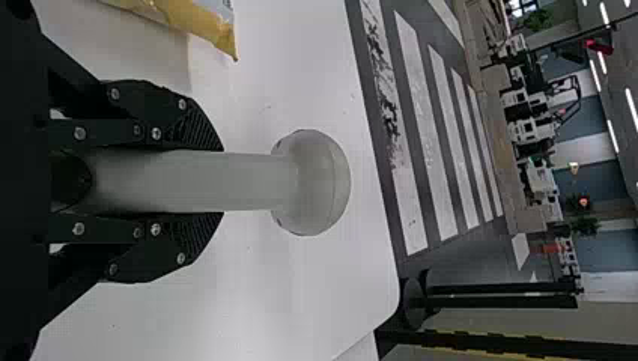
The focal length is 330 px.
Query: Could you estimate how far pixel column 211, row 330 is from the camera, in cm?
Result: That's 24.0 cm.
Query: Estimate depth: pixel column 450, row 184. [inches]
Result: Around 136.1 in.
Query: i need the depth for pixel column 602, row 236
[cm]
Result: The depth is 1110.7 cm.
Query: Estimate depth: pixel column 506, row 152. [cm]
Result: Somewhere near 658.1 cm.
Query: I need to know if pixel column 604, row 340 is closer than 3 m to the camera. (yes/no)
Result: yes
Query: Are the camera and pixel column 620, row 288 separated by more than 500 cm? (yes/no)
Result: yes
